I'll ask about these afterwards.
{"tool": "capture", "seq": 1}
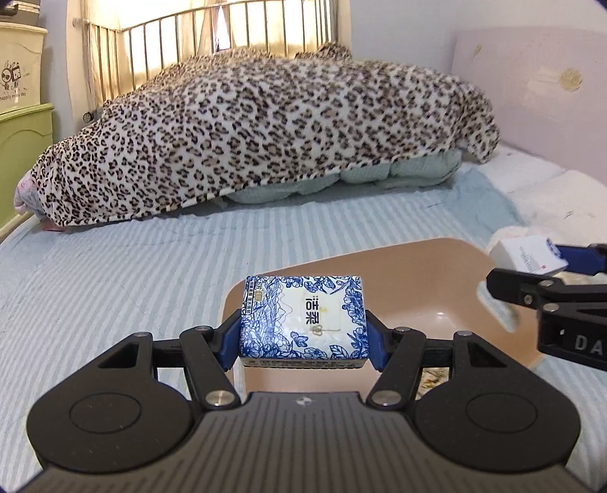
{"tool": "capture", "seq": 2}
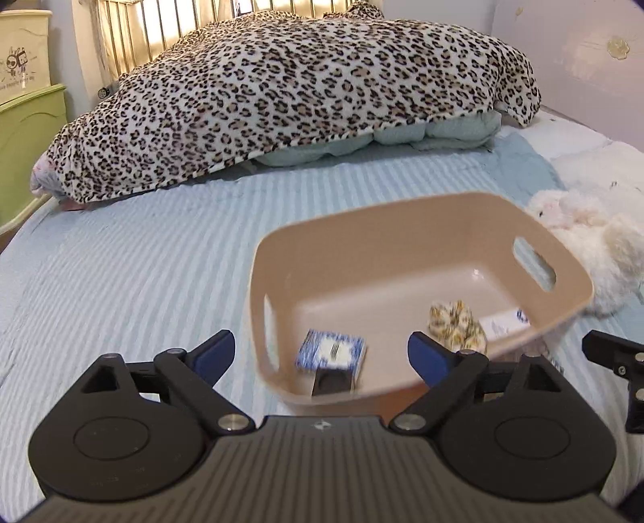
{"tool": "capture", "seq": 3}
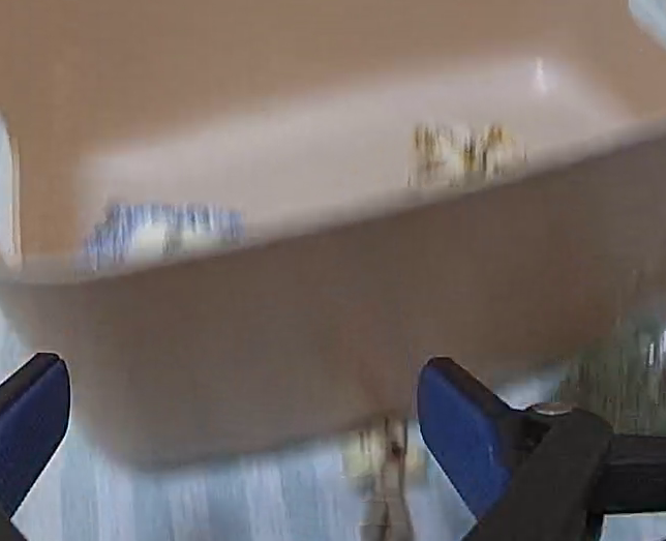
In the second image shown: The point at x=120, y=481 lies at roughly 34 mm from the camera.
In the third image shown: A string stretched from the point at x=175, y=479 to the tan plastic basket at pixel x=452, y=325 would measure 106 mm.
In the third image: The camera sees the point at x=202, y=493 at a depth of 246 mm.
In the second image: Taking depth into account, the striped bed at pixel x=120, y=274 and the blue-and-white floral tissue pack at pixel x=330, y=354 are 394 mm apart.
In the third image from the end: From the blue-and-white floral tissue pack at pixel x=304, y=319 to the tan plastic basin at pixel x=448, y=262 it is 277 mm.
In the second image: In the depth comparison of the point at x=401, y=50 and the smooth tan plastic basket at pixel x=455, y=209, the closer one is the smooth tan plastic basket at pixel x=455, y=209.
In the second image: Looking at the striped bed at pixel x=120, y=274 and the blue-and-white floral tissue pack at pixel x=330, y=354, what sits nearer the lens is the blue-and-white floral tissue pack.
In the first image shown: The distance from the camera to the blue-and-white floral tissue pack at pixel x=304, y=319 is 121 mm.
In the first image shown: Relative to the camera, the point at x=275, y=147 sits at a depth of 618 mm.
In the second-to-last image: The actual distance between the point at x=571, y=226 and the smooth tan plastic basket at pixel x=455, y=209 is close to 193 mm.
